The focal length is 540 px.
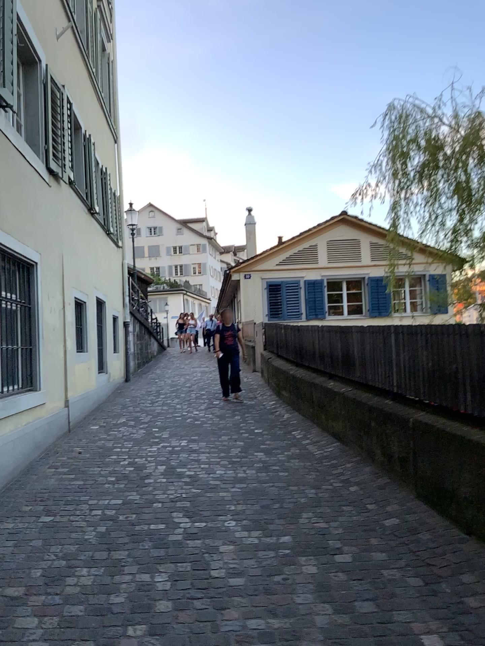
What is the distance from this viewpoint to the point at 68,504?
157 inches

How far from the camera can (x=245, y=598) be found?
107 inches

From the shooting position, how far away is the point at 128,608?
263 centimetres

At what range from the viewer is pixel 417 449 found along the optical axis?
4.03m

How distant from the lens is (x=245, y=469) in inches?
196

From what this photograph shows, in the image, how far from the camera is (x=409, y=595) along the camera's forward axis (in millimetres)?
2725

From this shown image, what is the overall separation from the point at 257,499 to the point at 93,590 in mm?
1631

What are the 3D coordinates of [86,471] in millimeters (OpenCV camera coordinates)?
(-1388, 1392, 4797)

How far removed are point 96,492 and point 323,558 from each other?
1.98 metres

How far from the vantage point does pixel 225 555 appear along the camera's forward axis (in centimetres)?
318

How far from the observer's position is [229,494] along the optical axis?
4.27 meters

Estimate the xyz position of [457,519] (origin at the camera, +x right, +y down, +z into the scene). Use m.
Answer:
(1.36, 1.29, 3.40)

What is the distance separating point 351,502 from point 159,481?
160 centimetres

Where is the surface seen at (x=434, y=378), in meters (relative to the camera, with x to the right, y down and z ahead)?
(1.39, 0.45, 3.87)

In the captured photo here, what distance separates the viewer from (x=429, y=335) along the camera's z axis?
393 centimetres
